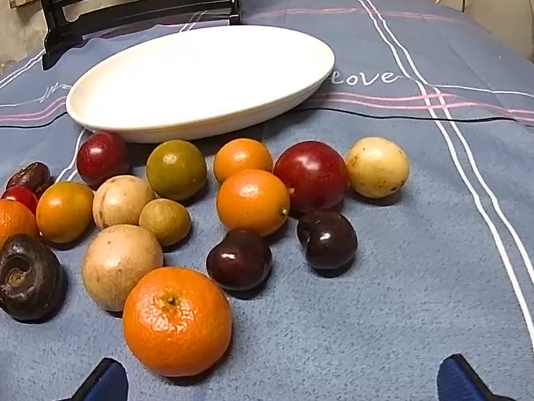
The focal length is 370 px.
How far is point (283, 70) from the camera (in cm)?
35.1
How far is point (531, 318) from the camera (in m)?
0.16
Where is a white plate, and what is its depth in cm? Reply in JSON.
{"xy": [209, 79], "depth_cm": 34.5}
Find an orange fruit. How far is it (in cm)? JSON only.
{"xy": [175, 313], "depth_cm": 13.4}
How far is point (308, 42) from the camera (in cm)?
34.9
